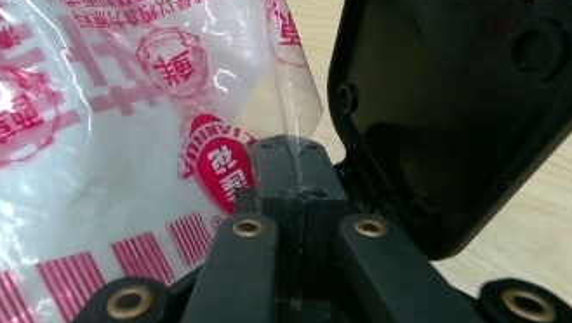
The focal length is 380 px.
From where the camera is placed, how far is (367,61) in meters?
0.117

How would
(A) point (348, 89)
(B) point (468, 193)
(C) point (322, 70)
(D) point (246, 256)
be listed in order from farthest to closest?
1. (C) point (322, 70)
2. (A) point (348, 89)
3. (B) point (468, 193)
4. (D) point (246, 256)

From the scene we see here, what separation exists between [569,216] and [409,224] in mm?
163

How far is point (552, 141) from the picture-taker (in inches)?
2.58

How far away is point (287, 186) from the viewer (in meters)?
0.088

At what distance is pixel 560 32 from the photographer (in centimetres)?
5.9

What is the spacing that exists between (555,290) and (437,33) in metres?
0.157

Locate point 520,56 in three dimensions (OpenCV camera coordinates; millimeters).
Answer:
(40, -18, 67)

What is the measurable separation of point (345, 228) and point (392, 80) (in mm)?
51

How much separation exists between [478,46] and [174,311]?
0.073 m

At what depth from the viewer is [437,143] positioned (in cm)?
9.3

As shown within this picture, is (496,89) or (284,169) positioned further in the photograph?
(284,169)

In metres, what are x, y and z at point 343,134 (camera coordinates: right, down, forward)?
(0.020, -0.010, 0.134)

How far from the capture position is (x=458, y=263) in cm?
19.6

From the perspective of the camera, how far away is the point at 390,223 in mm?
77

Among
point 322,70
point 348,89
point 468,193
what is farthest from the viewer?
point 322,70

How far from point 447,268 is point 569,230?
0.209 ft

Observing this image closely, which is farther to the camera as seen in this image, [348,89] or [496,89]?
[348,89]

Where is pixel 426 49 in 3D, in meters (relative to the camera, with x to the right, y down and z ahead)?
(0.033, -0.026, 0.090)

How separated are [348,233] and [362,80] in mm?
64

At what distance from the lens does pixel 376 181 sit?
0.368 ft

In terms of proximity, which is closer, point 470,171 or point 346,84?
point 470,171

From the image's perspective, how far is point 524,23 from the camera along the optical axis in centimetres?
6.5
